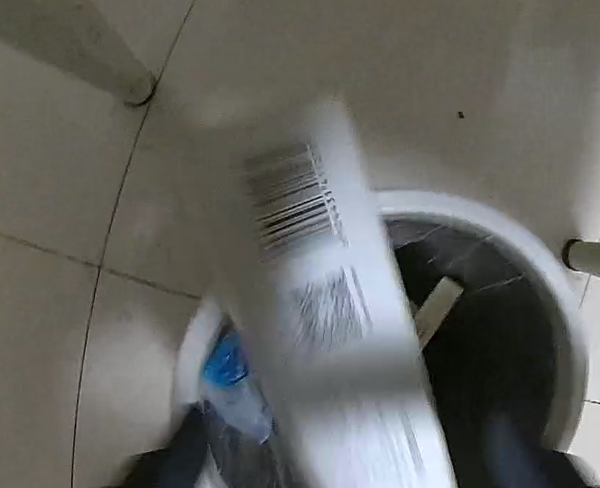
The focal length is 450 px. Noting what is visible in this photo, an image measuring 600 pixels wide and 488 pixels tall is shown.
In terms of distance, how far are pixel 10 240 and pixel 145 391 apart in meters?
0.242

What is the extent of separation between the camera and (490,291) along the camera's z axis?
0.284m

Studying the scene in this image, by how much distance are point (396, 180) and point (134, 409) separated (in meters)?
0.400

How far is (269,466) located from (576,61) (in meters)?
0.595

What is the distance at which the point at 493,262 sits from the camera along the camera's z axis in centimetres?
26.2

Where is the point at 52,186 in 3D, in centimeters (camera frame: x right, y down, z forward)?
(-28.2, -7.0, 45.1)

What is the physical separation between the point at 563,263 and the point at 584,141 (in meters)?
0.166

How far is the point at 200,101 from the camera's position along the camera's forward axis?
0.458 metres

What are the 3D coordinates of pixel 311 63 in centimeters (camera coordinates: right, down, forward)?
(0.9, -19.8, 46.3)

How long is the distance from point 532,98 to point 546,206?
0.139 metres

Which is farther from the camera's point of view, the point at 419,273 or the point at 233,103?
the point at 233,103

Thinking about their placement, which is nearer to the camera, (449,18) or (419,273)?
(419,273)

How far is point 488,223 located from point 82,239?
413mm

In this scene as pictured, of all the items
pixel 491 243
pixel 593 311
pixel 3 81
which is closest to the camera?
pixel 491 243

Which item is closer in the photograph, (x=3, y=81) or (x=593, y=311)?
(x=3, y=81)

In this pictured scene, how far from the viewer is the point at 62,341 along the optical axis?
0.464 m

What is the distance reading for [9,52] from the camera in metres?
0.431

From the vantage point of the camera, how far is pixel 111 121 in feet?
1.481

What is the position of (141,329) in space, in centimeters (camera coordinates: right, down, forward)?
(-17.8, 9.1, 47.0)

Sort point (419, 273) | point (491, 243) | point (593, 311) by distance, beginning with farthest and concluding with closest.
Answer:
point (593, 311) > point (419, 273) > point (491, 243)

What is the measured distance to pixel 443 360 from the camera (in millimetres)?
362

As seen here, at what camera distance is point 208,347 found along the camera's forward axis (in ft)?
0.798

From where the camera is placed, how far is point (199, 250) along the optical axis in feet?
1.536
